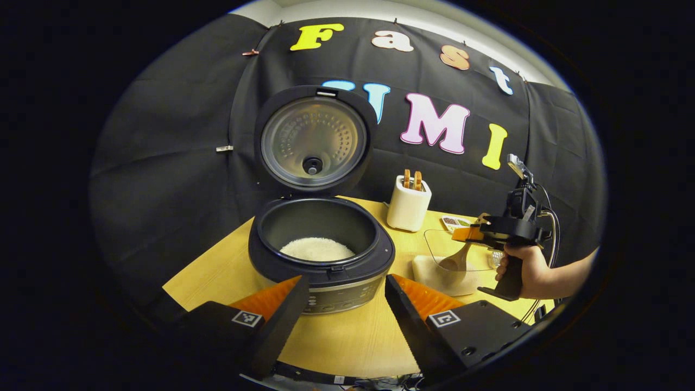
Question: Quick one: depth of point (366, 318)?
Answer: Roughly 241mm

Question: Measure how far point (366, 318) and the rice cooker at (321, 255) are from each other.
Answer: Roughly 175mm

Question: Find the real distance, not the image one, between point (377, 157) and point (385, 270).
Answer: Roughly 669mm

